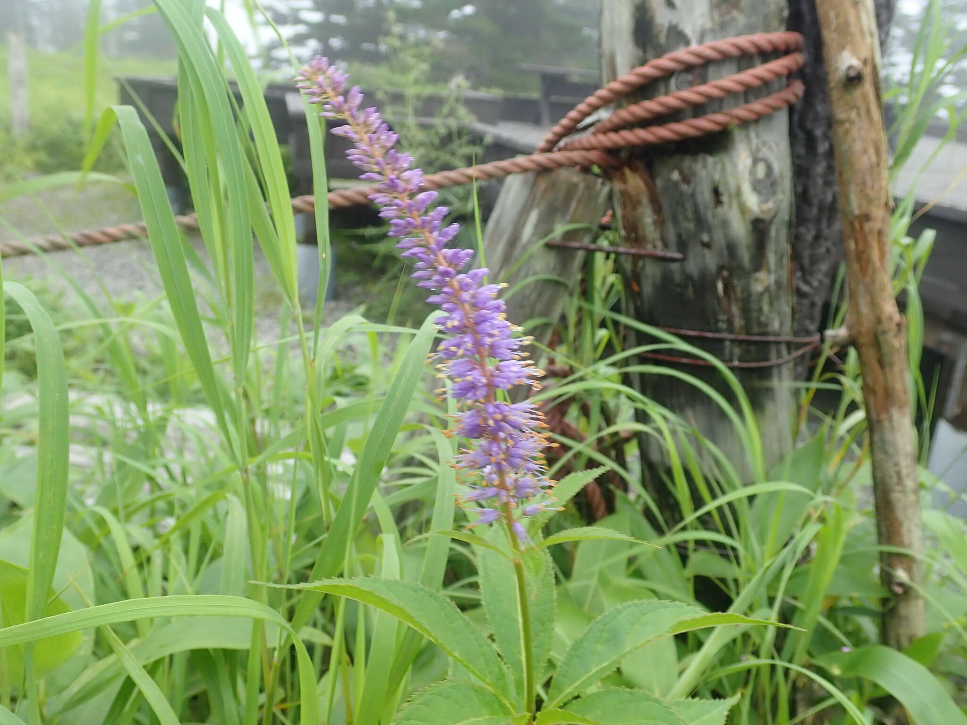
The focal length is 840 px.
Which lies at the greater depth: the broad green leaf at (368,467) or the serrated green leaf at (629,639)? The broad green leaf
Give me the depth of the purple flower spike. 28.2 cm
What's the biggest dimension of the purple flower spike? 18.3 cm
